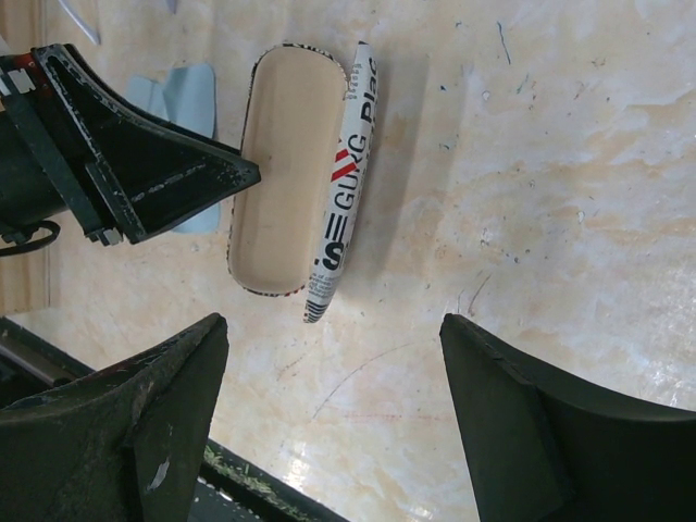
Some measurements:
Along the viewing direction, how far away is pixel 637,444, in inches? 2.1 in
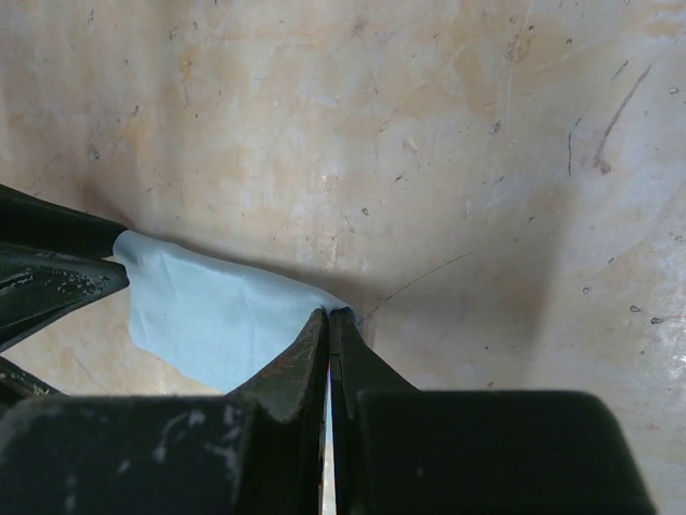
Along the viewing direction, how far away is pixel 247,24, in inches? 6.3 in
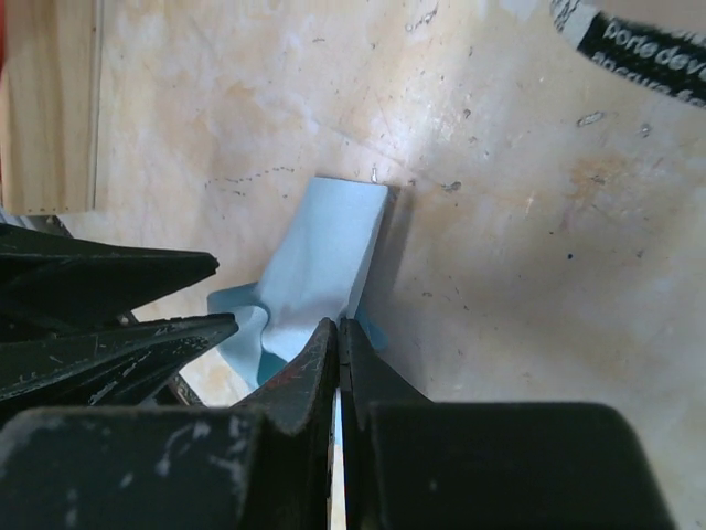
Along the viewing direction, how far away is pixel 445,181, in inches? 5.5 in
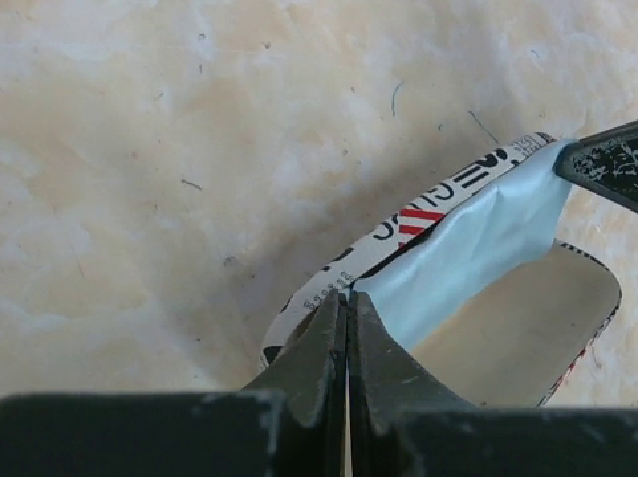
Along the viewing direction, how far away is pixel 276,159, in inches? 8.0 in
